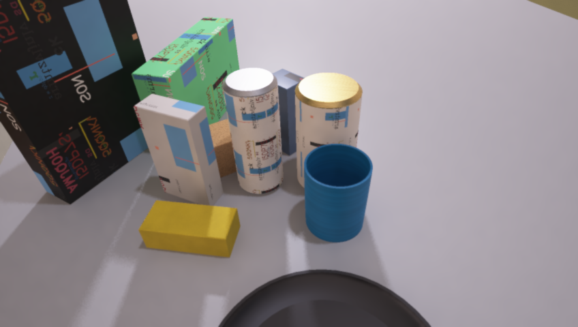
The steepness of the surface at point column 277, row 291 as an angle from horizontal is 32°.
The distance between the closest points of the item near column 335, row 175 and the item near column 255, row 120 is 4.4 cm.
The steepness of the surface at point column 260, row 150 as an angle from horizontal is 90°.
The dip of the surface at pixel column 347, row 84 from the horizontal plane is 0°.
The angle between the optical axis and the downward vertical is 49°.
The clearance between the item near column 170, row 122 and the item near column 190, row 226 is 2.0 cm.
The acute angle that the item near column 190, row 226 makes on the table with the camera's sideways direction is 9°.
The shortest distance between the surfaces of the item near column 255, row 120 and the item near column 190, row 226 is 4.5 cm.
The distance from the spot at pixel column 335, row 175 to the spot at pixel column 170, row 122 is 17.2 cm.
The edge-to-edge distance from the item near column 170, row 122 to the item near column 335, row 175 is 9.9 cm.
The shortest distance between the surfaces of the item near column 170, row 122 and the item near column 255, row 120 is 2.0 cm.
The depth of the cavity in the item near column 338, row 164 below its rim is 7.3 cm.
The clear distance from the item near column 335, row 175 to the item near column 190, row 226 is 6.8 cm.
